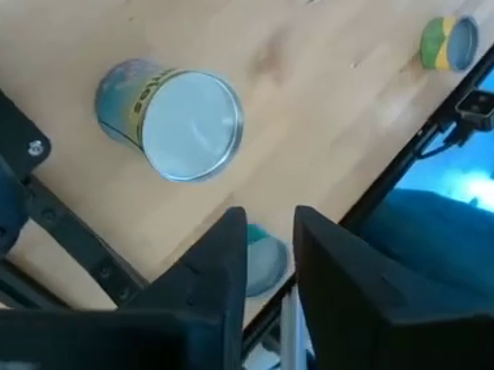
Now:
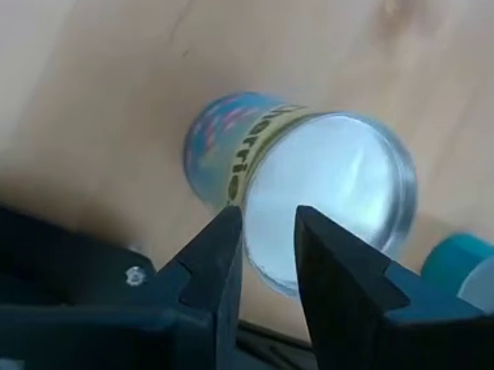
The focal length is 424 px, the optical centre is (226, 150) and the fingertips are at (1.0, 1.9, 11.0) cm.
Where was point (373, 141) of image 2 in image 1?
[222, 95]
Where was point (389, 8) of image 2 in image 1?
[261, 56]
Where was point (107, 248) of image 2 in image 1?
[23, 118]
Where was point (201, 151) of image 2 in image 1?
[119, 80]
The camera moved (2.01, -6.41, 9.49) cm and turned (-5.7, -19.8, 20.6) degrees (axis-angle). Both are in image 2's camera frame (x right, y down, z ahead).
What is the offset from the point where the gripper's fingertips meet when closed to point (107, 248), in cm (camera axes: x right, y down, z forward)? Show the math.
Match in image 1: (23, 118)
Lens distortion: small
With the camera's turn undone = (23, 118) rotated by (5.7, 19.8, -20.6) degrees = (174, 123)
Shift in y = 123 − 248 = -125 px
Pixels from centre = 123 − 150 = -27 px
Depth = (focal length × move down − pixels from centre × move ahead) ÷ shift = (424 × (-6.41) − (-27) × 9.49) ÷ (-125) = (-2717.84 − (-256.23)) ÷ (-125) = -2461.61 ÷ (-125) = 19.7 cm
Right of the camera = (x − centre x) × depth ÷ focal length = (107 − 226) × 19.7 ÷ 424 = -5.5 cm
Down from the camera = (y − centre y) × depth ÷ focal length = (248 − 150) × 19.7 ÷ 424 = 4.6 cm
Offset = (right, down, depth) − fingertips = (-5.5, 4.6, 19.7) − (1.0, 1.9, 11.0) = (-6.5, 2.7, 8.7) cm
Between the fingers? no
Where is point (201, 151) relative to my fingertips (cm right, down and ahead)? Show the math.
Match in image 1: (119, 80)
Lens distortion: small
With the camera's turn undone = (119, 80) rotated by (5.7, 19.8, -20.6) degrees = (239, 55)
Shift in y = 55 − 151 = -96 px
Pixels from centre = 55 − 150 = -95 px
Depth = (focal length × move down − pixels from centre × move ahead) ÷ shift = (424 × (-6.41) − (-95) × 9.49) ÷ (-96) = (-2717.84 − (-901.55)) ÷ (-96) = -1816.29 ÷ (-96) = 18.9 cm
Right of the camera = (x − centre x) × depth ÷ focal length = (201 − 226) × 18.9 ÷ 424 = -1.1 cm
Down from the camera = (y − centre y) × depth ÷ focal length = (151 − 150) × 18.9 ÷ 424 = 0.0 cm
Offset = (right, down, depth) − fingertips = (-1.1, 0.0, 18.9) − (1.0, 1.9, 11.0) = (-2.1, -1.9, 7.9) cm
Between the fingers? no
